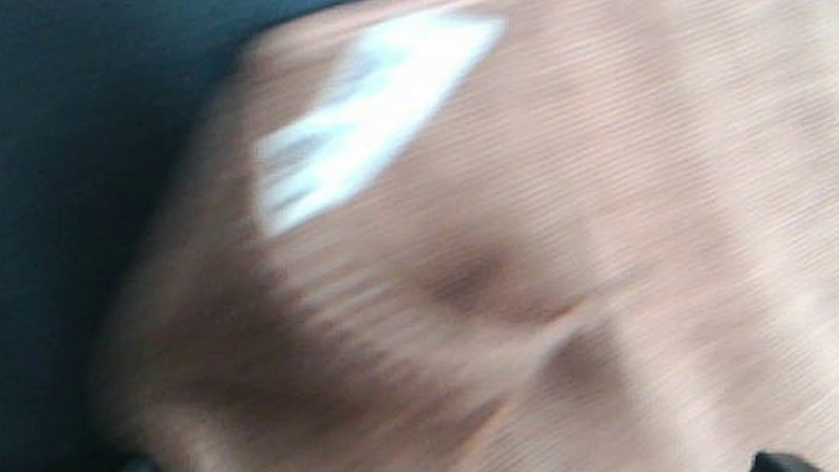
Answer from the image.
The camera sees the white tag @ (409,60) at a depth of 14 centimeters.
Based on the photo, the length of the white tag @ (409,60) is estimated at 4 centimeters.
